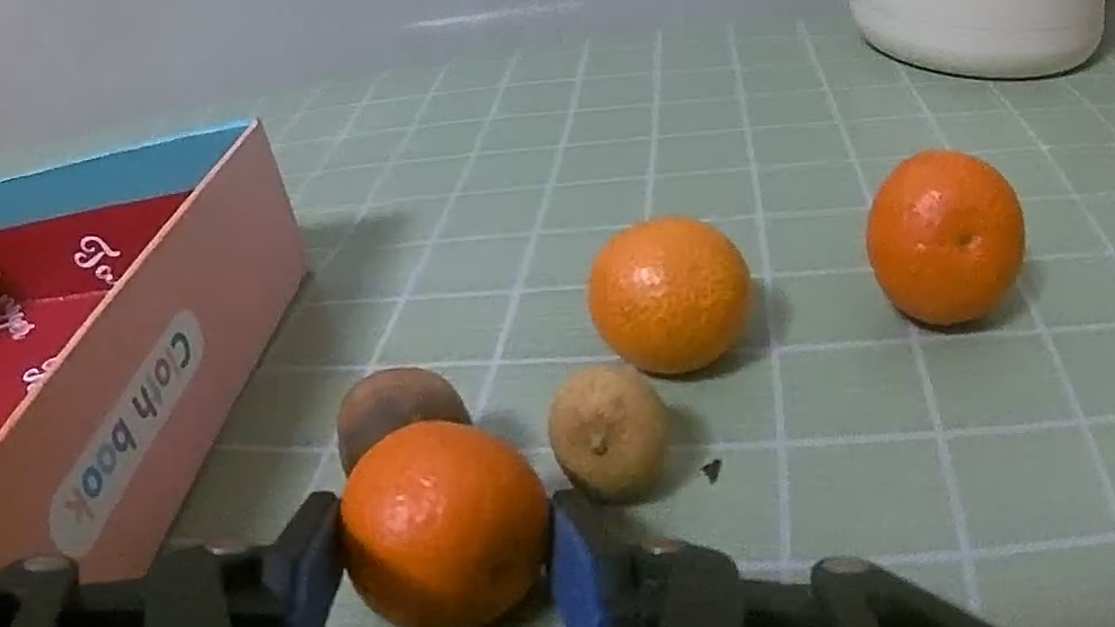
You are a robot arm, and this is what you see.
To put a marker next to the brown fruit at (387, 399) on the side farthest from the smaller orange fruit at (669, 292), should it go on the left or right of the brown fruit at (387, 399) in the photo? Left.
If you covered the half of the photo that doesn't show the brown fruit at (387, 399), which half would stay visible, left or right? Left.
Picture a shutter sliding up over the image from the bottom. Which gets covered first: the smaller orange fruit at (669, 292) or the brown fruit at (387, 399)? The brown fruit.
